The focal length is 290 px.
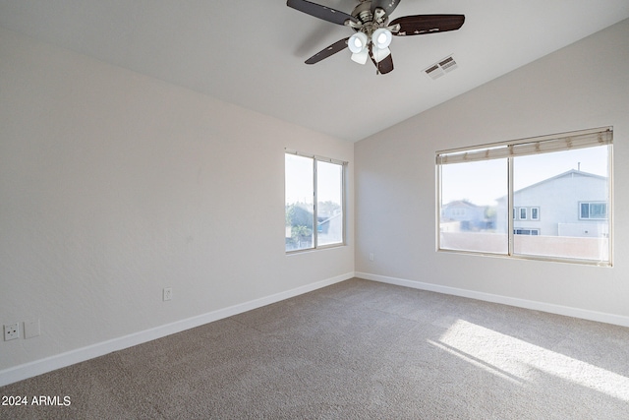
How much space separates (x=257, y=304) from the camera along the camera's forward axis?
3.52 metres

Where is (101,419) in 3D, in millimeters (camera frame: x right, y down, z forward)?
(-1199, 1179, 1625)

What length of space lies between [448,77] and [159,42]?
3059mm

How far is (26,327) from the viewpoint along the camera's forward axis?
2.05m

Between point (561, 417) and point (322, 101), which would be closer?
point (561, 417)

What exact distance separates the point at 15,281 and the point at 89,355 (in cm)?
78

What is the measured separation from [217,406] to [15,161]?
2159mm

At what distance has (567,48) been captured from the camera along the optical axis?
126 inches

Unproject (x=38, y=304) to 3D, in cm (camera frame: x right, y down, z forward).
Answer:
(-201, 69, 210)

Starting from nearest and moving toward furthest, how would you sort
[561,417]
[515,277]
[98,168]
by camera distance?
[561,417] → [98,168] → [515,277]

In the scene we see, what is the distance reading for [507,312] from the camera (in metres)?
3.32

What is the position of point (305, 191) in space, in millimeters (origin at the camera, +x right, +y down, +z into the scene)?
(-137, -275, 4246)

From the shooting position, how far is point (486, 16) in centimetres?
258

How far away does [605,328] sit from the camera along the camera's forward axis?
2873 millimetres

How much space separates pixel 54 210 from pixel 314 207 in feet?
9.75

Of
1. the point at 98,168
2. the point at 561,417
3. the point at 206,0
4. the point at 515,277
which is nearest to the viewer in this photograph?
the point at 561,417

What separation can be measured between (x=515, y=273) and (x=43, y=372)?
468 cm

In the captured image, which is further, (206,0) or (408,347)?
(408,347)

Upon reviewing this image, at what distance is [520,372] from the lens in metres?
2.11

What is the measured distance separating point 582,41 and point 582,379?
133 inches

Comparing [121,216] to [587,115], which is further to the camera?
[587,115]

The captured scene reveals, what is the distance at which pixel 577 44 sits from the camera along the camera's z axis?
10.4ft

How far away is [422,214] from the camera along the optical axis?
4.27 m
